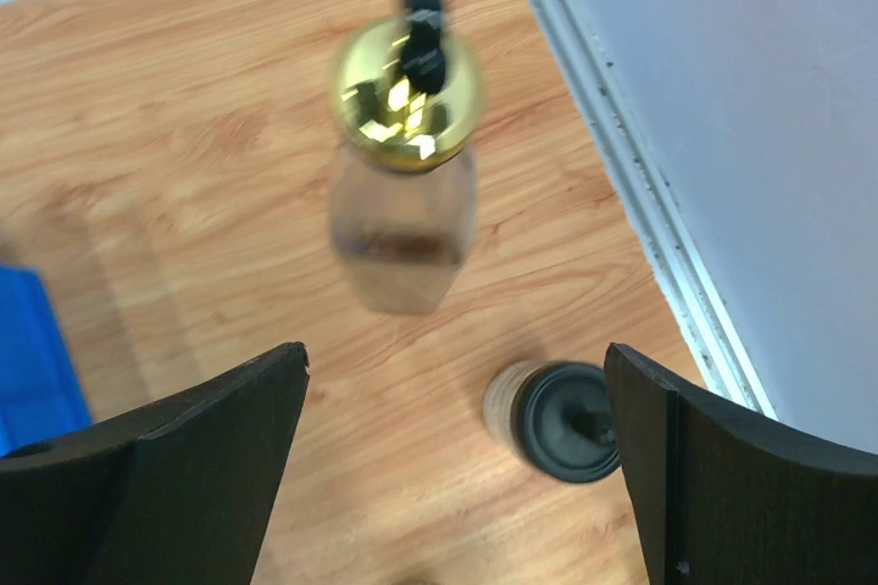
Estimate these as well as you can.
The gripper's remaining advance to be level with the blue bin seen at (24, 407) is 1.8 inches.
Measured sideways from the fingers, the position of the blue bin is 9.0 inches to the left.
